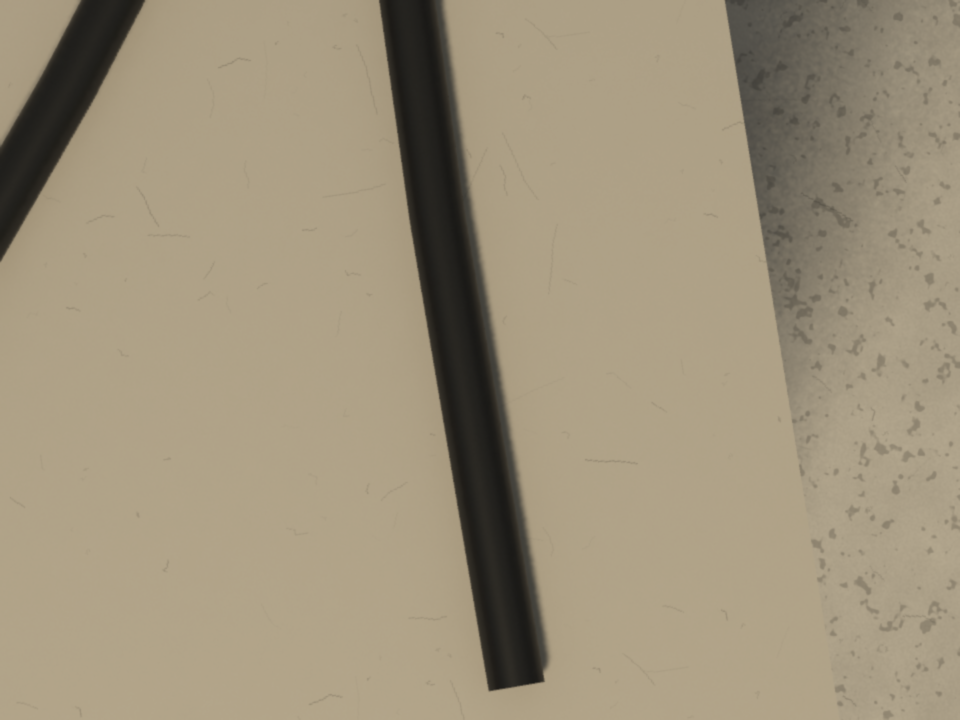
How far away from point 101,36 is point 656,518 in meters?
0.083

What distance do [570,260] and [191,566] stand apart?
5.5 cm

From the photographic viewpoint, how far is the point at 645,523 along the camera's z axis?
36.2 centimetres

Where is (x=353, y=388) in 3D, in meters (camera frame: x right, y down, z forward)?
(-0.014, 0.003, 0.363)

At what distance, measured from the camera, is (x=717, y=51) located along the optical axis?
1.206 ft

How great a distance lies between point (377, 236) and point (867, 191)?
22.84 inches

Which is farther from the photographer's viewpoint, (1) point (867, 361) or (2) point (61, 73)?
(1) point (867, 361)

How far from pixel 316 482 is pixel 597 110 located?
0.053 m

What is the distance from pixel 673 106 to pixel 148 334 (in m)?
0.065

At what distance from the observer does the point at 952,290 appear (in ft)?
3.044

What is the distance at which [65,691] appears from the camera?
14.15 inches

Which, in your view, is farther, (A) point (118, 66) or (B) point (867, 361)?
(B) point (867, 361)

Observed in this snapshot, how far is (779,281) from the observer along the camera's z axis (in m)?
0.928

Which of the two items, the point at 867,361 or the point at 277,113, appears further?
the point at 867,361

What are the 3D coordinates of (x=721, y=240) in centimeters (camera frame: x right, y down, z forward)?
(2.7, -1.4, 36.5)

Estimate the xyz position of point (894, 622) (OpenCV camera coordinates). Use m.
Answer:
(0.118, 0.075, 0.918)

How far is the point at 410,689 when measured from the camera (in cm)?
36.0

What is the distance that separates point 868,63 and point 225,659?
0.604 m

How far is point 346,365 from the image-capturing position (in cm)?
36.3

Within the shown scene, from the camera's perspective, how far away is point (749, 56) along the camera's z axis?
93.5cm

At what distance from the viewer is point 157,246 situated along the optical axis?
1.197 feet
